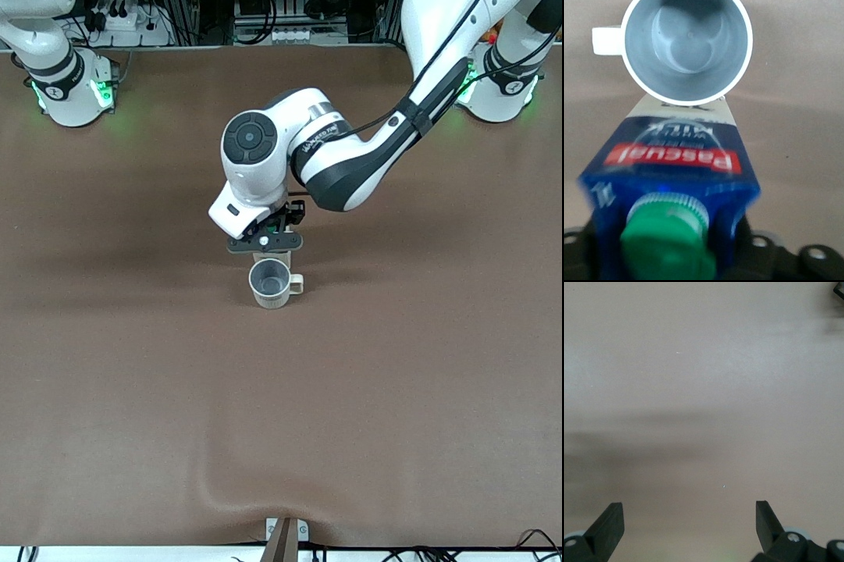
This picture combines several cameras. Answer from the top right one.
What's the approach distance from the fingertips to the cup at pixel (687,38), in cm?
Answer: Approx. 13.1 cm
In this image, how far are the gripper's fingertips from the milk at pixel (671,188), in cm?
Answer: Approx. 6.2 cm
